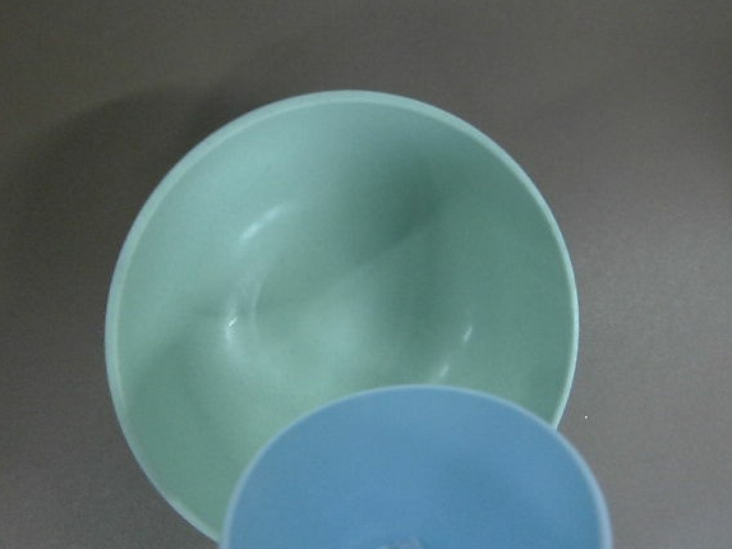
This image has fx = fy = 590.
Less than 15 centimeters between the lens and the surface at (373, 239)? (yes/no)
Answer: No
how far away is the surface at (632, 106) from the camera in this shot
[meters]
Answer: 0.255 meters
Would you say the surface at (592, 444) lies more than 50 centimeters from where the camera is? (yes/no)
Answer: No
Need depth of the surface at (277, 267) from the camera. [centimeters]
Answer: 21.7 centimeters
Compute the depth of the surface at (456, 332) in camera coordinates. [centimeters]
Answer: 23.1 centimeters
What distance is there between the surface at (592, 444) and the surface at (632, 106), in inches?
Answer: 5.8 inches
